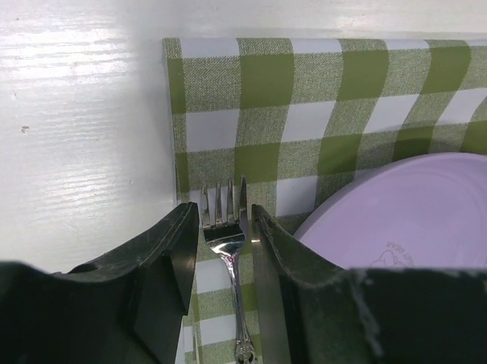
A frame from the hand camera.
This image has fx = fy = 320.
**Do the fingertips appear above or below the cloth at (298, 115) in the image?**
below

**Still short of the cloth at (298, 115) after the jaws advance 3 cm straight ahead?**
yes

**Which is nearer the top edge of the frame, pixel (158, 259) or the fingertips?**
the fingertips

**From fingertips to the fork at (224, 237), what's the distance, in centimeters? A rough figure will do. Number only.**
4

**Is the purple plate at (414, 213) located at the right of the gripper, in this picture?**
yes

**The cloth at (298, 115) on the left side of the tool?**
no

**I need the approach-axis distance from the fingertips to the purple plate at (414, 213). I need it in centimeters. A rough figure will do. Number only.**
3

